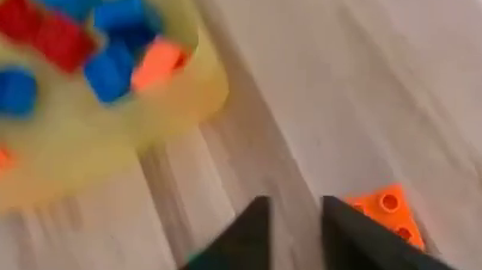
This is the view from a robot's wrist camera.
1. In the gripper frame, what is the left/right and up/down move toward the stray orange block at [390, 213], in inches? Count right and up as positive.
2.0, -1.6
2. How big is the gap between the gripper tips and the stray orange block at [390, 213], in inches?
3.7
